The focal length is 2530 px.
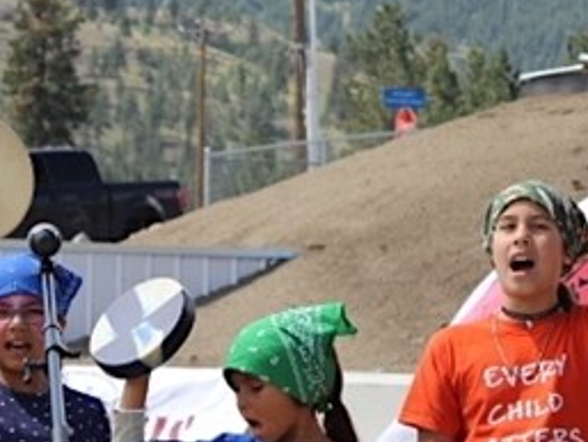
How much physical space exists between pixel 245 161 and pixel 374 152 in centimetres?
2258

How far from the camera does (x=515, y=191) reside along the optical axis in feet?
19.3

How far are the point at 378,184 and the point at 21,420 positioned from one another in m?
19.9

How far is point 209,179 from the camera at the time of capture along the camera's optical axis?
4038cm

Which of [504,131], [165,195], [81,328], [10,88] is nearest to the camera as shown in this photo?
[81,328]

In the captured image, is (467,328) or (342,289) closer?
(467,328)

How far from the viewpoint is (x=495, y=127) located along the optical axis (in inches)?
1051

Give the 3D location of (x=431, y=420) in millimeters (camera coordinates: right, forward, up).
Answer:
(325, 5968, -471)

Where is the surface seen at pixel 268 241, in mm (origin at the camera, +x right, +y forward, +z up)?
(-252, 25288, -206)

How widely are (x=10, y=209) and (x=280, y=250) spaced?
18486 millimetres

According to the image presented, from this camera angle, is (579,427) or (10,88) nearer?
(579,427)

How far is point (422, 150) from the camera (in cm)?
2710

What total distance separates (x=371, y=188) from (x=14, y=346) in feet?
64.8

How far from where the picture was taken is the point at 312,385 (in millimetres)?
5876

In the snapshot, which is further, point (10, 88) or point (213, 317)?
point (10, 88)

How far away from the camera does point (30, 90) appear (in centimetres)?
8001

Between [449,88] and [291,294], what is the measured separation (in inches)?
2225

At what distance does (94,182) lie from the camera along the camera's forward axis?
33.8m

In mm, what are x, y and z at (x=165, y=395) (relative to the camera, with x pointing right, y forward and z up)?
(-644, 12701, -874)

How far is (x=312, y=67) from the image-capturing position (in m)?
59.7

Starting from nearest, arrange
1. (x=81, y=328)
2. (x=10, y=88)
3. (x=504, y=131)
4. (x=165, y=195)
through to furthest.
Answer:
(x=81, y=328), (x=504, y=131), (x=165, y=195), (x=10, y=88)

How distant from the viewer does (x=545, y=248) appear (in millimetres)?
5850

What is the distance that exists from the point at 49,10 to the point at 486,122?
5369 cm
